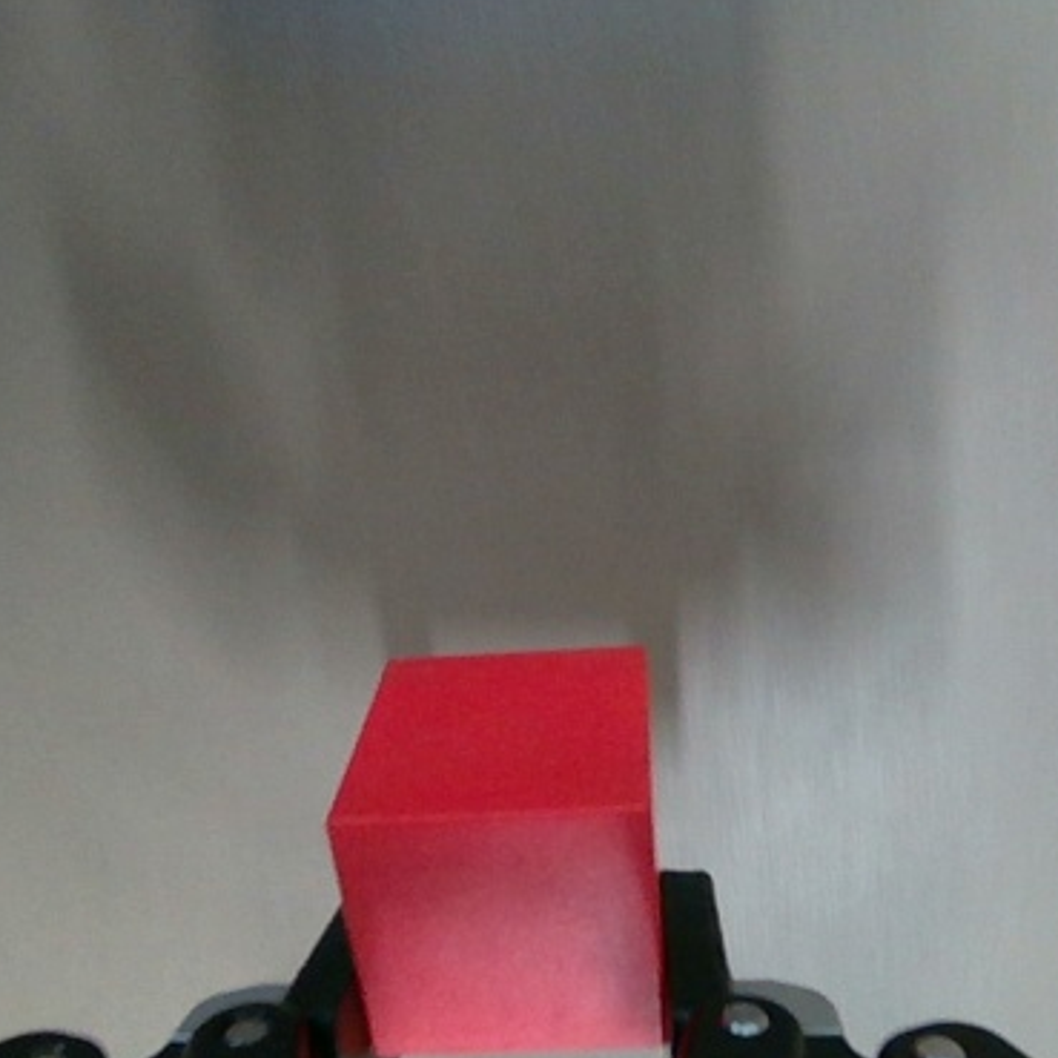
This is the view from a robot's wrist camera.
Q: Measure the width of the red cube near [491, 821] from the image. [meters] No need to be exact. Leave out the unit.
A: 0.03
